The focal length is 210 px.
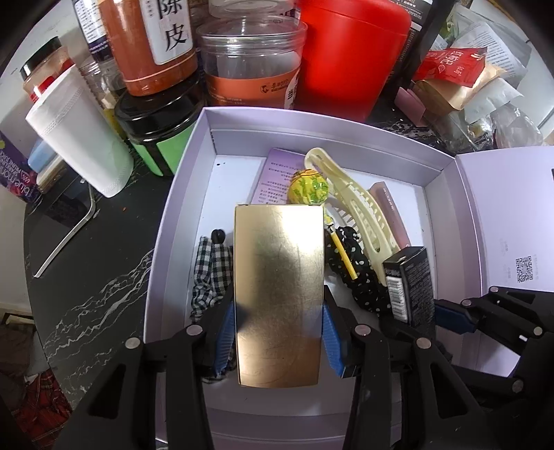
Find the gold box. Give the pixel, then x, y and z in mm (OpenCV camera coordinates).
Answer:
(278, 294), at (1, 29, 100)

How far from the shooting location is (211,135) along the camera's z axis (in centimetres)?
15.2

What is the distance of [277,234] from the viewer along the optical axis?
10.4cm

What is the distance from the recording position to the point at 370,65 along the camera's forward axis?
12.1cm

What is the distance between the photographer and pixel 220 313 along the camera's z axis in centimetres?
8.9

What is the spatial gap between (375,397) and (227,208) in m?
0.15

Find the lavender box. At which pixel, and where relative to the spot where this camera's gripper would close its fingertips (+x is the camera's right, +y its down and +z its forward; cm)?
(180,194), offset (-5.7, -5.9, -1.4)

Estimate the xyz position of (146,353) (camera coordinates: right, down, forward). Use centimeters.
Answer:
(-5.1, 4.7, 6.3)

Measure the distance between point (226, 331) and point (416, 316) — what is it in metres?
0.11

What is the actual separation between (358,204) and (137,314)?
19.1 cm

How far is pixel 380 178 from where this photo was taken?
180 mm

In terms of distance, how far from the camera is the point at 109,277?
141mm

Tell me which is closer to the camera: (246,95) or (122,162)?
(246,95)

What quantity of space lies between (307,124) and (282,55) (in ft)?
0.18

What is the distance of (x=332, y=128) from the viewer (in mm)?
139

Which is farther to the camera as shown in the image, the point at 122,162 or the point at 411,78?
the point at 411,78

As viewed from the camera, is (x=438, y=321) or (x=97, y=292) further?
(x=97, y=292)

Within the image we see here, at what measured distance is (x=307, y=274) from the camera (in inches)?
4.02

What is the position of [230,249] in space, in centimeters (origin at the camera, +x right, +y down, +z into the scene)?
(-3.0, 1.0, 13.9)
